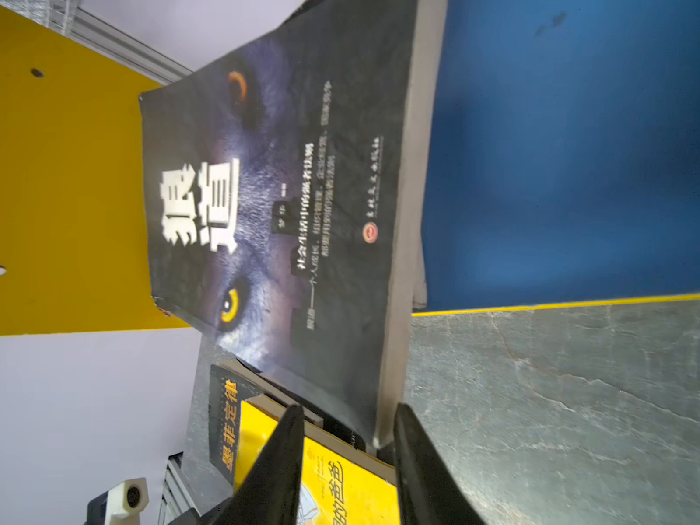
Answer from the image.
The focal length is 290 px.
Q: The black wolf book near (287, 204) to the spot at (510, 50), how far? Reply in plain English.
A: Estimated: 104 mm.
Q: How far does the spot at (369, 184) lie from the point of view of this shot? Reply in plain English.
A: The camera is 91 mm from the spot at (369, 184).
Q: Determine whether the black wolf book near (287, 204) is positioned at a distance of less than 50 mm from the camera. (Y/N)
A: N
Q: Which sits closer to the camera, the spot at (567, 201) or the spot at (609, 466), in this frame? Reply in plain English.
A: The spot at (567, 201) is nearer.
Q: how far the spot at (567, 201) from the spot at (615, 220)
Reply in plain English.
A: About 14 mm.
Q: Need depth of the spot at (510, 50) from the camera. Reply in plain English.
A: That's 113 mm.
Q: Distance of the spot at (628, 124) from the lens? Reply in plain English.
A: Roughly 92 mm.
